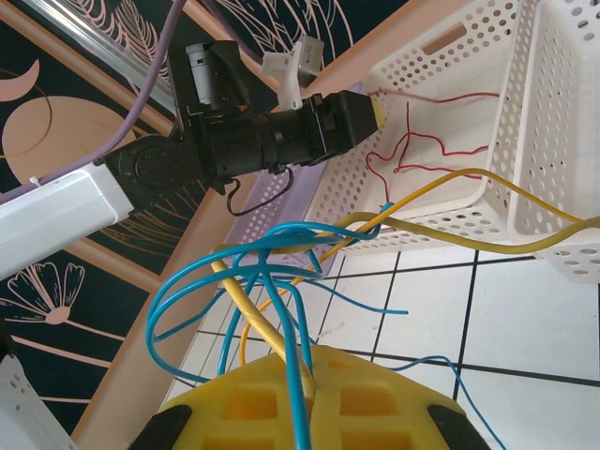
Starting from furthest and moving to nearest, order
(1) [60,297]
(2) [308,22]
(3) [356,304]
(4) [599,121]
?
(1) [60,297] → (2) [308,22] → (3) [356,304] → (4) [599,121]

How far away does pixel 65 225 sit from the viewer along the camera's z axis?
314mm

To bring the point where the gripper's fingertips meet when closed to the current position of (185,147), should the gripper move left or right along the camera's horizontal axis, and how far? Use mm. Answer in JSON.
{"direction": "left", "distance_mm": 104}

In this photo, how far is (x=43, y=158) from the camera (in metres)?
0.750

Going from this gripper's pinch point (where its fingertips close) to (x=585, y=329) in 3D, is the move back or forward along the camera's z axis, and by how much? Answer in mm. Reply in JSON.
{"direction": "forward", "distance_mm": 167}

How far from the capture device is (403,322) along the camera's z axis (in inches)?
15.20

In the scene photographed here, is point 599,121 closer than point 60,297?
Yes

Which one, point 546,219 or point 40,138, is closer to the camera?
point 546,219

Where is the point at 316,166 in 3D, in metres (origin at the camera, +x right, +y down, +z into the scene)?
(0.035, -0.130, 0.773)

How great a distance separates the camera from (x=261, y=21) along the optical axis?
0.679 m

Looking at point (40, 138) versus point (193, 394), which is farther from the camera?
point (40, 138)

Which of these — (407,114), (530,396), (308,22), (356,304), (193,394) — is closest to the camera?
(193,394)

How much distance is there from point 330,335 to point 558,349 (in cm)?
25.1

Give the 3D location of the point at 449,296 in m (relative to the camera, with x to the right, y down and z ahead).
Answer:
(0.147, 0.066, 0.361)

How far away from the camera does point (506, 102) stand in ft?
1.065

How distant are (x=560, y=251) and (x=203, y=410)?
0.851 ft

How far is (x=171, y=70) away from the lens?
0.322m

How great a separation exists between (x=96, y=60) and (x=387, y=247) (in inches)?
31.94

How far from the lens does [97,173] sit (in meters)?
0.308

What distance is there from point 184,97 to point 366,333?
30.8 centimetres

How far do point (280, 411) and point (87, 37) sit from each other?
99.8cm

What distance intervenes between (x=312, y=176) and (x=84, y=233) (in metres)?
0.504

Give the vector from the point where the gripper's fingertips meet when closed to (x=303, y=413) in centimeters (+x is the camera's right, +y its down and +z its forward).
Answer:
(-0.1, -0.4, -3.3)

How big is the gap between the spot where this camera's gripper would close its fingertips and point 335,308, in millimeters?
400

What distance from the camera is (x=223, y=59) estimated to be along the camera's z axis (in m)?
0.326

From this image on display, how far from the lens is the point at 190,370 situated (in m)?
0.714

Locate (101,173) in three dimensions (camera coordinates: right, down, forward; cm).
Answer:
(-16.6, -4.6, 30.9)
